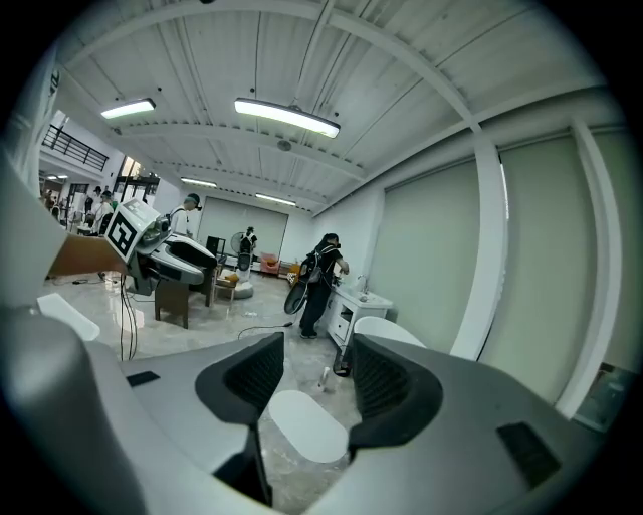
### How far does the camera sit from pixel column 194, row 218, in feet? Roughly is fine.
Approx. 15 ft.

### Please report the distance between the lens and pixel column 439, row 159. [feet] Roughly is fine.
Approx. 4 ft.

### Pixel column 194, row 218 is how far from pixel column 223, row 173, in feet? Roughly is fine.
Approx. 8 ft.

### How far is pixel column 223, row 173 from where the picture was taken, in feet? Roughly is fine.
Approx. 12 ft.

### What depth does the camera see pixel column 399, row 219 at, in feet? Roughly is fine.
Approx. 7 ft.

